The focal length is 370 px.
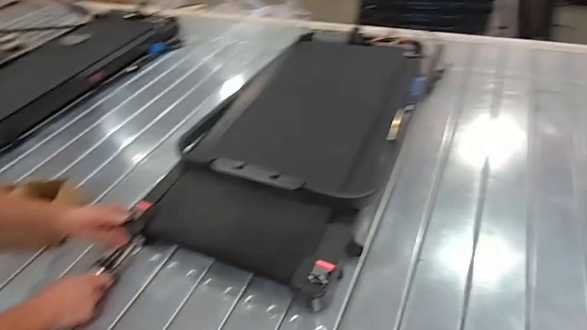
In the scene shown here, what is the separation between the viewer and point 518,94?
1.219 meters

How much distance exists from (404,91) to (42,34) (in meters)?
2.247

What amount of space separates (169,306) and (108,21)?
1805mm

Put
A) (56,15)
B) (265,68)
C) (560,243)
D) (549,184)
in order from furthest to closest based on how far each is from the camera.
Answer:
1. (56,15)
2. (265,68)
3. (549,184)
4. (560,243)

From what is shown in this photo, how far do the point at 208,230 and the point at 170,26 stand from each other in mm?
1443

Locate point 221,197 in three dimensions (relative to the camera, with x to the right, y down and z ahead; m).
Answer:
(-0.168, 0.076, 0.860)

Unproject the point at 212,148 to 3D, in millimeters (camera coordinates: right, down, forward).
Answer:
(-236, -49, 1074)

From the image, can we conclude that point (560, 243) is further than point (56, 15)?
No

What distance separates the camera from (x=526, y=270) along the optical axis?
2.411 ft

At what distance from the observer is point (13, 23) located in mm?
2187

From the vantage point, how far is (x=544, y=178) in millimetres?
915

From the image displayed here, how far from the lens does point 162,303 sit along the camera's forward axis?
74.0cm

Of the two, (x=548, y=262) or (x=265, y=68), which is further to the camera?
(x=265, y=68)

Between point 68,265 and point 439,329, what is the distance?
815mm

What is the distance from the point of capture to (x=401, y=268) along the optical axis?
75.8cm

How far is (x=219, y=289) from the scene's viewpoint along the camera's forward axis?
2.483 feet

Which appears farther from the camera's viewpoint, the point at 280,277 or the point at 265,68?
the point at 265,68

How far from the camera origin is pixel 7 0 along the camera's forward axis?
2113 millimetres

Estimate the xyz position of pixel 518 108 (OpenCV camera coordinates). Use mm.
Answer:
(704, -175, 1150)

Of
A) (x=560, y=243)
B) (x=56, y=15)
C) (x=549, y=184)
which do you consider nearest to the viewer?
(x=560, y=243)

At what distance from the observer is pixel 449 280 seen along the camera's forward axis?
726 millimetres

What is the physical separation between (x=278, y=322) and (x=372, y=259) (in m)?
0.237

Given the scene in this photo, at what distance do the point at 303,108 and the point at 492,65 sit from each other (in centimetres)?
72.3
